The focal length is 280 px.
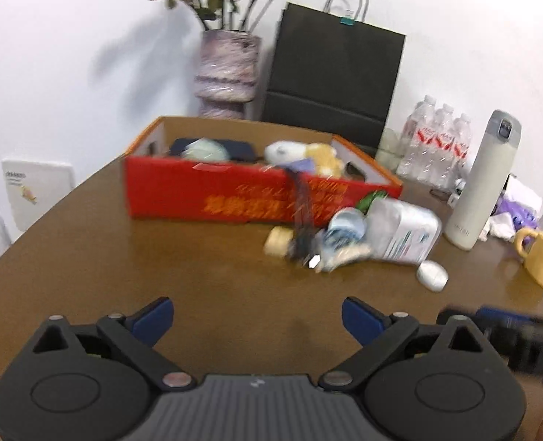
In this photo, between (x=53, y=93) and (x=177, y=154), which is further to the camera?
(x=53, y=93)

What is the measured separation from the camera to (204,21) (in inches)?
16.31

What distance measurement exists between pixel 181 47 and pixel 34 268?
0.584 meters

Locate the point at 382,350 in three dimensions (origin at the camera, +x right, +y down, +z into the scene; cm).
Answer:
(3.4, 3.8, 7.1)

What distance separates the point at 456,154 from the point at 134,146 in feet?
2.364

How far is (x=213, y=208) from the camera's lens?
0.927 ft

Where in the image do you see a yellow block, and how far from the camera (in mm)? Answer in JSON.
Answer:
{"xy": [278, 241], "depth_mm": 269}

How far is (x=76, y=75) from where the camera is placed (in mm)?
550

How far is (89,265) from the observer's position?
0.661 feet

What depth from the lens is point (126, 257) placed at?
221 millimetres

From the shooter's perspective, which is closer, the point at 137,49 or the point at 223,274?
the point at 223,274

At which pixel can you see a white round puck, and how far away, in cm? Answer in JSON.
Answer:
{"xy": [432, 274], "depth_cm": 27.4}

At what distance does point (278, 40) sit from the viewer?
44.6cm

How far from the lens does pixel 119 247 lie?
0.754ft

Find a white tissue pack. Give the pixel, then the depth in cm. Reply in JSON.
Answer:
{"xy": [403, 230], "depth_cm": 26.6}

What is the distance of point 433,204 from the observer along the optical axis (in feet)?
1.729

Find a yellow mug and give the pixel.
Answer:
[537,256]

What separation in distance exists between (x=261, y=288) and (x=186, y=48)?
59.6 cm

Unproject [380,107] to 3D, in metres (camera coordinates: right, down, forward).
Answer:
(0.220, -0.226, 0.489)

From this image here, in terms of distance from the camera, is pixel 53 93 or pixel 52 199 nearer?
pixel 53 93

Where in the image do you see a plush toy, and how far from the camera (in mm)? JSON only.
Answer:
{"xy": [300, 153], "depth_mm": 439}

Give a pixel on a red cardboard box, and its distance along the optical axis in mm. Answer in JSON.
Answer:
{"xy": [226, 203], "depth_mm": 281}

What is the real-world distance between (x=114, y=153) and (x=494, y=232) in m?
0.990
